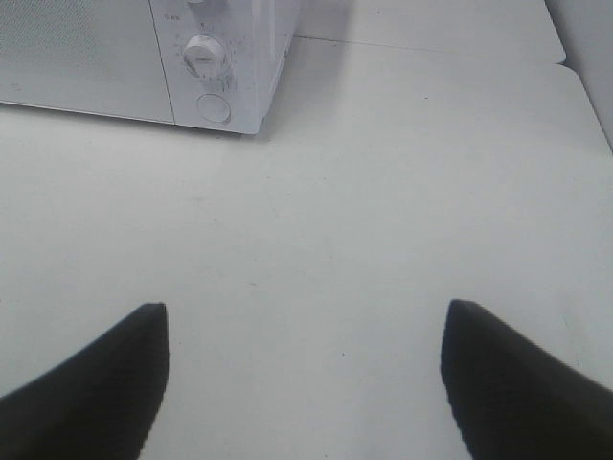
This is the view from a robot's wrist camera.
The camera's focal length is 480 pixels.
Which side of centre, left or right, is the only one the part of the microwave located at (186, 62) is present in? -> Left.
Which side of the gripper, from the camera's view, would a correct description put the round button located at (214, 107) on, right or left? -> Left.
